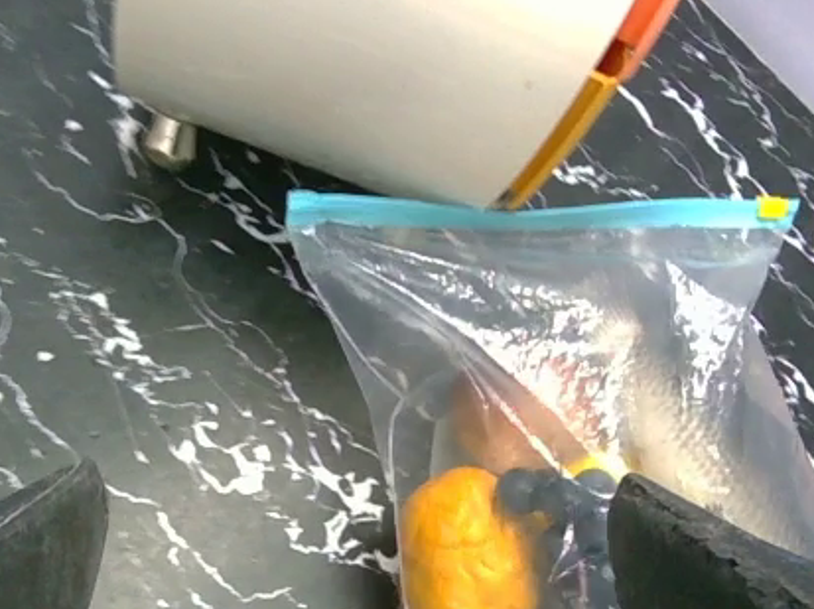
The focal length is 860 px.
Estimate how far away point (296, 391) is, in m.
0.404
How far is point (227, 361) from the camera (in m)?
0.398
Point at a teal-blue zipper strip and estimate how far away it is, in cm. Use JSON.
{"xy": [438, 215], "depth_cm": 37.7}
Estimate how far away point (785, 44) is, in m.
0.654
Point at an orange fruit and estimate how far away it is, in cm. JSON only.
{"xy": [468, 566], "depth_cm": 32.3}
